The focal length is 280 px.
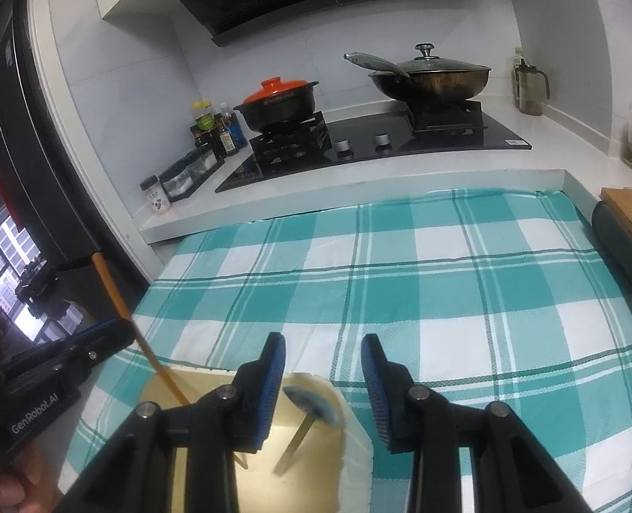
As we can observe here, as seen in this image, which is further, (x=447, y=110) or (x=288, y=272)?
(x=447, y=110)

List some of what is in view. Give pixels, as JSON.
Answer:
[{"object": "metal spoon", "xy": [311, 405]}]

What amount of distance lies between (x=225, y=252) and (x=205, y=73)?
836 millimetres

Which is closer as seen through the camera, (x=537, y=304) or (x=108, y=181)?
(x=537, y=304)

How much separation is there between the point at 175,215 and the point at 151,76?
0.545m

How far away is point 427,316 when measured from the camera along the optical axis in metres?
0.286

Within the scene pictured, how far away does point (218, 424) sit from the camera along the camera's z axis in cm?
6.0

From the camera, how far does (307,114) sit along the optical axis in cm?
67.2

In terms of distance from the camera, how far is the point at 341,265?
0.393 metres

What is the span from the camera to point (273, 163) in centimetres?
66.7

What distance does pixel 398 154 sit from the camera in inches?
19.99

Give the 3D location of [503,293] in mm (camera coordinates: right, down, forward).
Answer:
(223, 42, 270)

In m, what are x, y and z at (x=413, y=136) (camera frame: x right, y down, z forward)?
(0.223, -0.280, 0.565)

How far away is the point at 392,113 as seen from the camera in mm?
783

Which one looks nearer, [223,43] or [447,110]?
[447,110]

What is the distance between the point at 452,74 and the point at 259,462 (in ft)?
2.326

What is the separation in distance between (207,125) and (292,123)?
0.400 m

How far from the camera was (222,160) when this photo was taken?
0.892 metres
